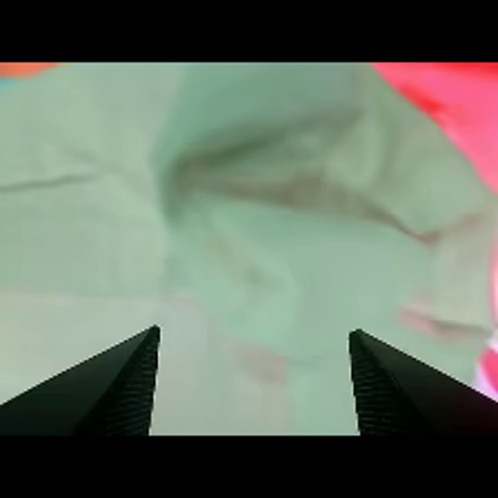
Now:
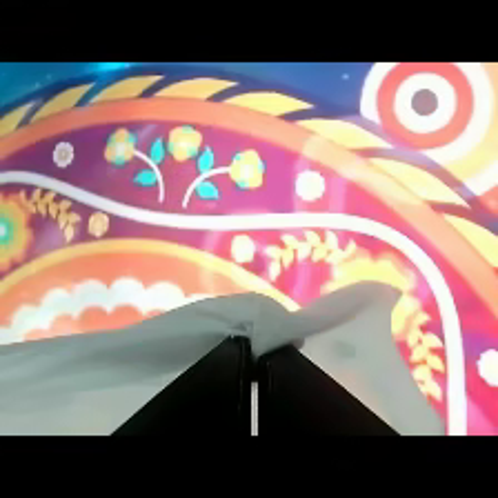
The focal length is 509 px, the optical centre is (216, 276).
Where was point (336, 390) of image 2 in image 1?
on the gripper
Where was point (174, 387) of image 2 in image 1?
on the gripper
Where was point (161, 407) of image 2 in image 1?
on the gripper
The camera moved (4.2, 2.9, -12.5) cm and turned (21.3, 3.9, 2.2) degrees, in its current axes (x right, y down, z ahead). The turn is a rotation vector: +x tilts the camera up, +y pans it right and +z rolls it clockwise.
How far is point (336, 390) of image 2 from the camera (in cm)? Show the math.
In image 1: it moves with the camera, so can't triangulate
Depth: about 12.4 cm
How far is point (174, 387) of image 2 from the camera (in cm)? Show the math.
In image 1: it moves with the camera, so can't triangulate
Depth: about 12.4 cm
